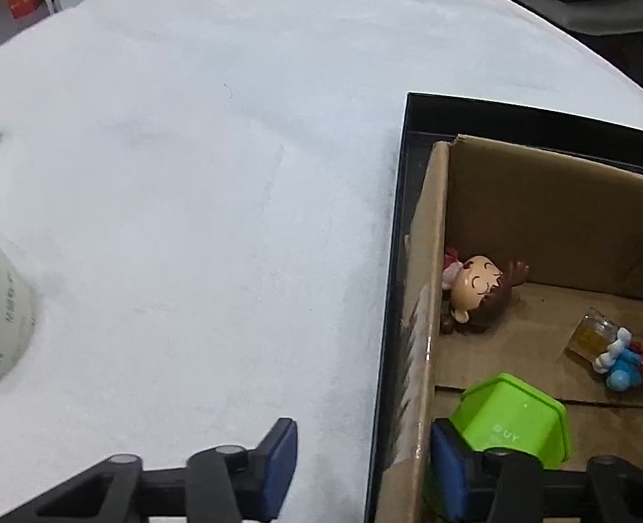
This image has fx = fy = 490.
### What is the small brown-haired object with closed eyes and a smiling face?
A toy figurine

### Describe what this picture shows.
A gripper reaches over a white surface and a cardboard box that holds a bright green plastic container and small toy figures.

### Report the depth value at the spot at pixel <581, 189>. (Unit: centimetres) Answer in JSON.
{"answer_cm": 18.6}

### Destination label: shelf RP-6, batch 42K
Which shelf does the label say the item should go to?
It should go to shelf RP-6.

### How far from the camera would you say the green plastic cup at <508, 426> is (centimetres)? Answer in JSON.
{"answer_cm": 16.3}

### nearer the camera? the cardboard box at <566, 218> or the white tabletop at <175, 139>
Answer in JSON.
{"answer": "cardboard box"}

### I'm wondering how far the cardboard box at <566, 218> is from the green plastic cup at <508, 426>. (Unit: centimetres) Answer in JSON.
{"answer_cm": 10.1}

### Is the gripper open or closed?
The gripper is open.

